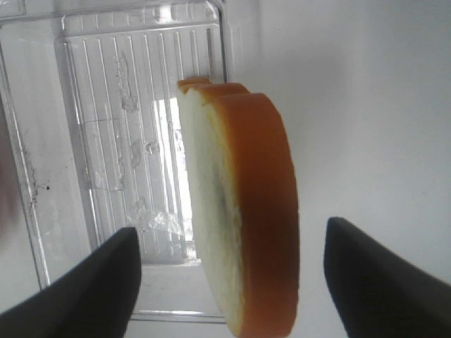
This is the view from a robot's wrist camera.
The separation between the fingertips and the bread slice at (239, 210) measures 1.7 centimetres.
